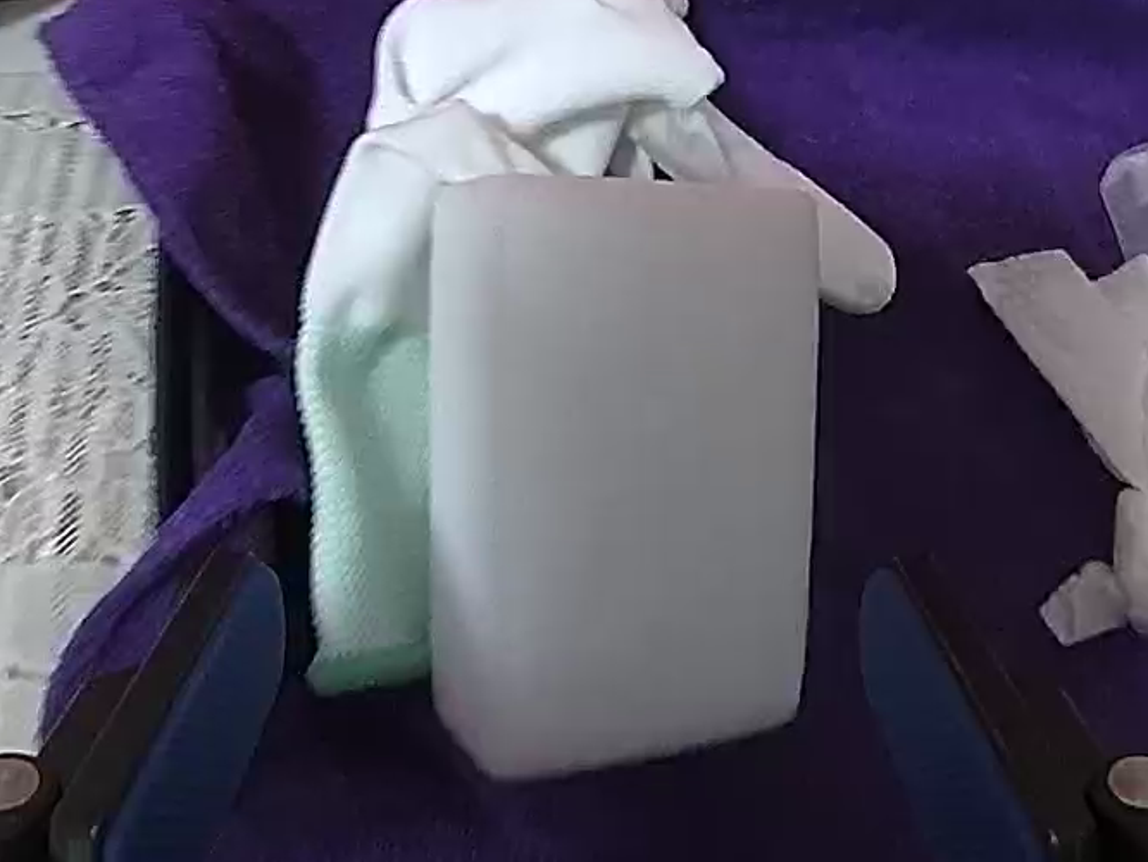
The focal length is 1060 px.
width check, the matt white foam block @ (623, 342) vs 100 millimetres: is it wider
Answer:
Nope
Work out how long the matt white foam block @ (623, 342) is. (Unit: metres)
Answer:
Roughly 0.079 metres.
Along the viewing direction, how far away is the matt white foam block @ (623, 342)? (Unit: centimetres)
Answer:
About 13.6 centimetres.
